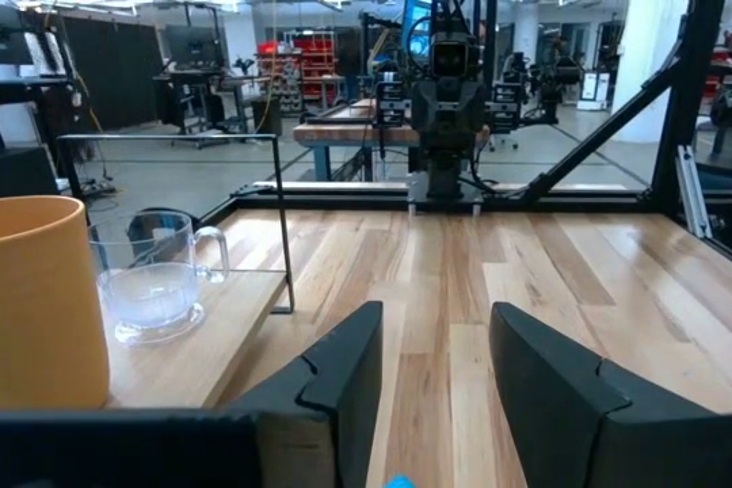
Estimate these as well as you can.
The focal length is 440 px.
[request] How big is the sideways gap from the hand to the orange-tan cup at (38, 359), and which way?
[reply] left by 19.6 centimetres
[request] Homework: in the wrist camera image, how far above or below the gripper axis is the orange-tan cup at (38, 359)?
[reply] down by 7.3 centimetres
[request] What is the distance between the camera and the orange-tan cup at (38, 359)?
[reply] 22.0 centimetres
